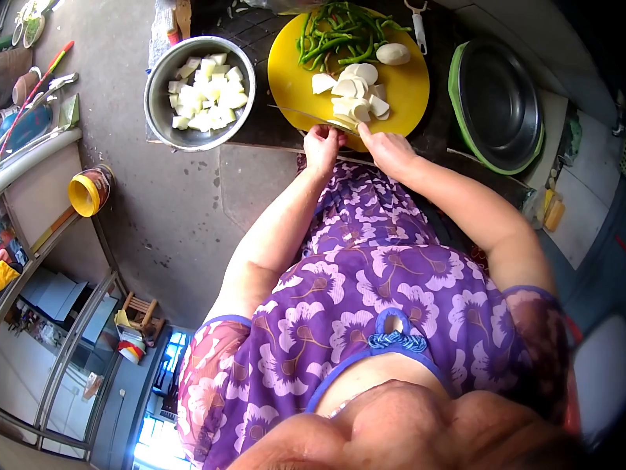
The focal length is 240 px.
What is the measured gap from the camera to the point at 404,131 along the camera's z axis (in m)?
0.481

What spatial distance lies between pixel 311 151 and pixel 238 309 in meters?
0.305

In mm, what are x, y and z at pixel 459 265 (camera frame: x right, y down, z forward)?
(144, 29, 204)

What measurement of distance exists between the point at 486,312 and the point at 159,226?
1.992m

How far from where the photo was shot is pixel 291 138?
50.5cm

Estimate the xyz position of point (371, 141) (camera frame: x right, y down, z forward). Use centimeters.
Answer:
(10.5, -16.2, 39.1)

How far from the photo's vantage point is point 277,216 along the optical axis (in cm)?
38.1

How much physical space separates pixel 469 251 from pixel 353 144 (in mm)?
314

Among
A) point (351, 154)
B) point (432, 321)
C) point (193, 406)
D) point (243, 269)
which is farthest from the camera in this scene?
point (351, 154)

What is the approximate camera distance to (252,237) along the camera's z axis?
373 millimetres

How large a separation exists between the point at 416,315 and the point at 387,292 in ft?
0.125

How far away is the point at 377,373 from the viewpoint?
0.177 meters

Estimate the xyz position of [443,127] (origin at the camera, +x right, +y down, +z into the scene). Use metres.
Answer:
(0.336, -0.271, 0.502)

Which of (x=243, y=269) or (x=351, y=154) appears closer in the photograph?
(x=243, y=269)

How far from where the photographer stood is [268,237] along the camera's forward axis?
37.2cm

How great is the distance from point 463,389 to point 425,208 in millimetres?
343

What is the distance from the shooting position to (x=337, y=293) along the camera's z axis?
0.223 meters

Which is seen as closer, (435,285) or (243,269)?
(435,285)

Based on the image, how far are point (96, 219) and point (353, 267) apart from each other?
2294 mm

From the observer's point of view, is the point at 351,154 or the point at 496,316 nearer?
the point at 496,316

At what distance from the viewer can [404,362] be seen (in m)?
0.181

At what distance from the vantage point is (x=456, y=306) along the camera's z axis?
0.578ft

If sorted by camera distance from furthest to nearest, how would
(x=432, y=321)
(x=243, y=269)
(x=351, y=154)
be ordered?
1. (x=351, y=154)
2. (x=243, y=269)
3. (x=432, y=321)
